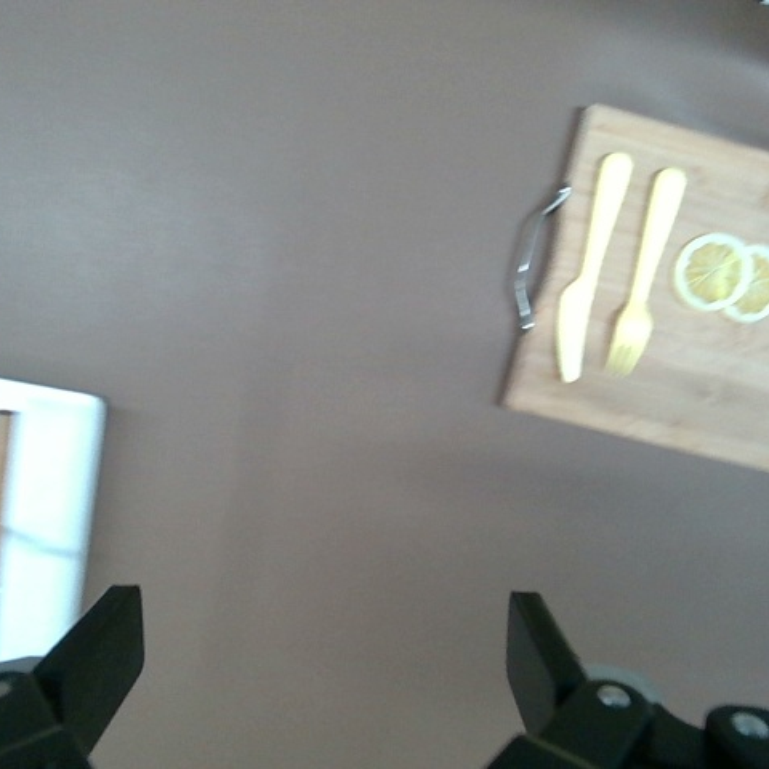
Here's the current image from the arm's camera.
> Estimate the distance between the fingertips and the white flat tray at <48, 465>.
approximately 15.9 in
